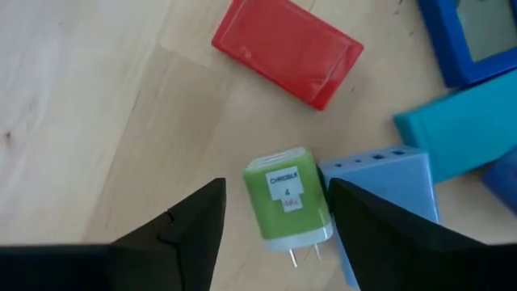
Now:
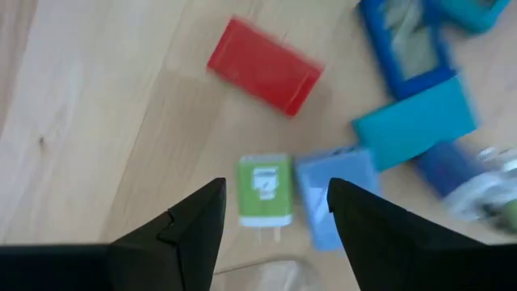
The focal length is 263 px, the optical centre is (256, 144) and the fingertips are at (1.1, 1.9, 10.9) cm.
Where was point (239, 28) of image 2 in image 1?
out of view
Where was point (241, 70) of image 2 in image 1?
[255, 49]
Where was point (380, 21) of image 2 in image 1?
out of view
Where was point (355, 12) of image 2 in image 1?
out of view
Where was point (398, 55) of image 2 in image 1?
[463, 29]
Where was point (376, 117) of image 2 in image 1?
[430, 111]
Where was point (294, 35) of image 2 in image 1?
[323, 8]
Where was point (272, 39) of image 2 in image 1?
[296, 6]
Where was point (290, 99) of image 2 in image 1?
[318, 86]
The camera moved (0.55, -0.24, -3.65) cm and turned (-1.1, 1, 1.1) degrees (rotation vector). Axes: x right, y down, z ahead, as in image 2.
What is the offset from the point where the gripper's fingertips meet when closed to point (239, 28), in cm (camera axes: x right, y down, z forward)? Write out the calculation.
Match in image 1: out of view, so can't triangulate
Estimated depth ~ 15.2 cm
Right of the camera = (x - centre x) * depth / focal length = (239 - 256) * 15.2 / 263 = -1.0 cm
Down from the camera = (y - centre y) * depth / focal length = (28 - 144) * 15.2 / 263 = -6.7 cm
Offset = (right, down, depth) - fingertips = (-1.0, -6.7, 15.2) - (1.1, 1.9, 10.9) = (-2.1, -8.6, 4.3) cm
Between the fingers? no
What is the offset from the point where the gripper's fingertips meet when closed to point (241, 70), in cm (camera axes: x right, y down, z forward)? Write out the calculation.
Match in image 1: (255, 49)
Lens distortion: small
Without the rotation = (255, 49) rotated by (1.1, -1, -1.1) degrees = (248, 43)
Shift in y = 43 - 70 = -27 px
Pixels from centre = 43 - 144 = -101 px
Depth = (focal length * move down - pixels from centre * move ahead) / shift = (263 * (-0.24) - (-101) * (-3.65)) / (-27) = (-63.12 - 368.65) / (-27) = -431.77 / (-27) = 16.0 cm
Right of the camera = (x - centre x) * depth / focal length = (241 - 256) * 16.0 / 263 = -0.9 cm
Down from the camera = (y - centre y) * depth / focal length = (70 - 144) * 16.0 / 263 = -4.5 cm
Offset = (right, down, depth) - fingertips = (-0.9, -4.5, 16.0) - (1.1, 1.9, 10.9) = (-2.0, -6.4, 5.1) cm
Between the fingers? no
